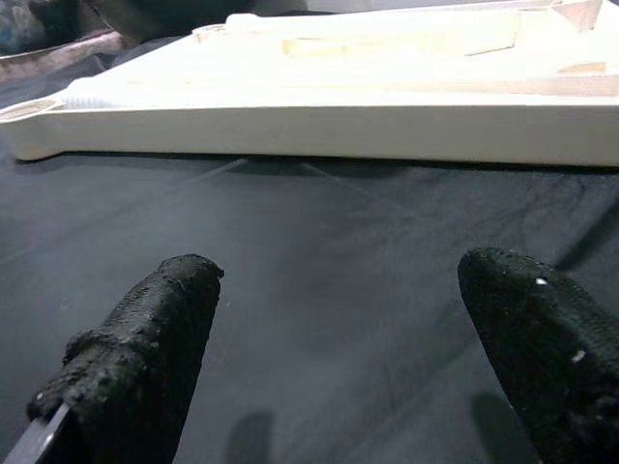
Operator: How far is the surface at (236, 211) from me, looking through this camera?
1) 0.146 metres 2) 0.591 metres 3) 0.232 metres 4) 0.370 metres
Robot: 3
Operator: How far into the scene is the surface at (17, 167), counting from the camera?
1) 0.566 metres 2) 0.326 metres 3) 0.188 metres
Robot: 2
Operator: What is the Euclidean distance between the surface at (17, 167) and the surface at (374, 418)?
1) 0.494 metres 2) 0.176 metres 3) 0.248 metres 4) 0.350 metres
Robot: 4
Operator: Quick check: how far is the surface at (236, 211) from the surface at (251, 342)?
1) 0.097 metres 2) 0.066 metres
Robot: 1
Operator: More than 0.038 metres between the camera and the surface at (206, 298)?
1) Yes 2) No
Robot: 1
